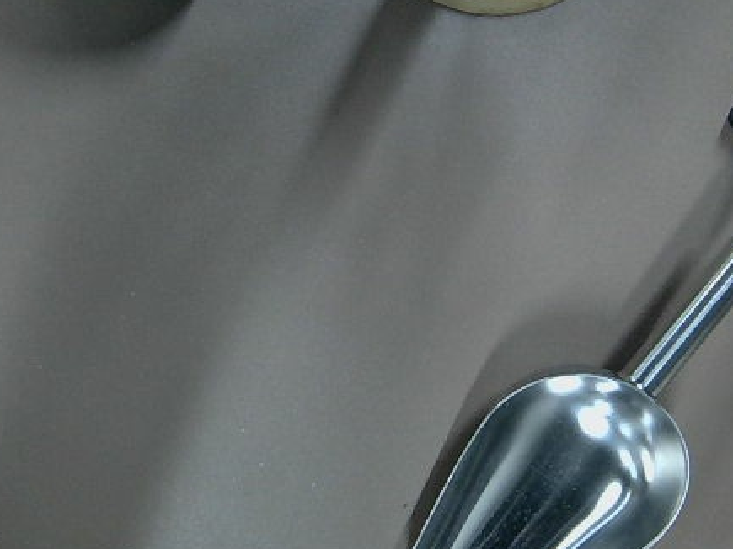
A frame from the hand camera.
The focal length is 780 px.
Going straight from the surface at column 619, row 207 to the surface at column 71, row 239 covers 0.26 metres.
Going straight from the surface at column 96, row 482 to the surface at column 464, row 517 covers 0.17 metres.
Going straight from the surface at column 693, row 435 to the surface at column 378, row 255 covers 0.18 metres.
